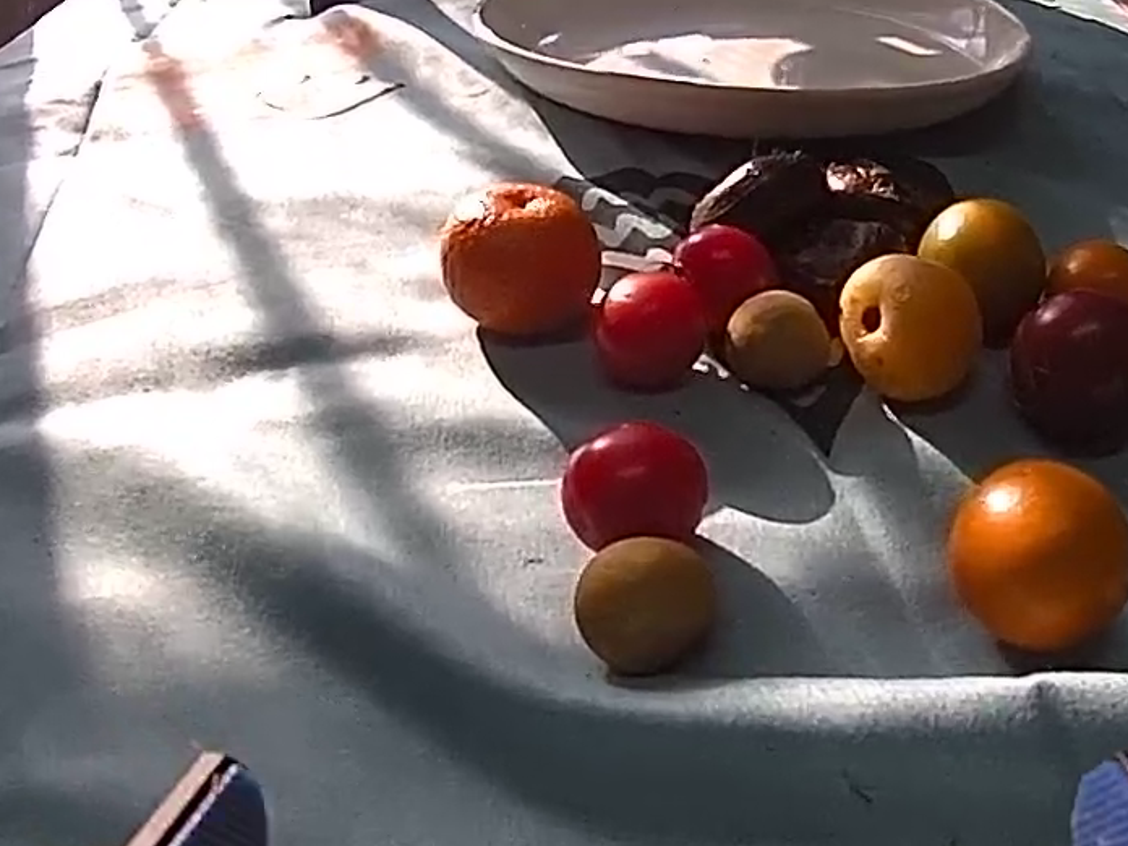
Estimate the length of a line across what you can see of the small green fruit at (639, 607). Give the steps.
Actual size ≈ 2.8 cm
Opposite edges: (574, 621), (715, 592)
Apparent size = √((715 − 574)² + (621 − 592)²) = 144 px
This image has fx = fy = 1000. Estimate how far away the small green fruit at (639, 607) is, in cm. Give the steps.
Depth = focal length × actual size ÷ apparent size = 1000 × 2.8 ÷ 144 = 19.4 cm
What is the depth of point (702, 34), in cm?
46.7
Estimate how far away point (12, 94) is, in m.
0.436
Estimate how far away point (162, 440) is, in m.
0.244
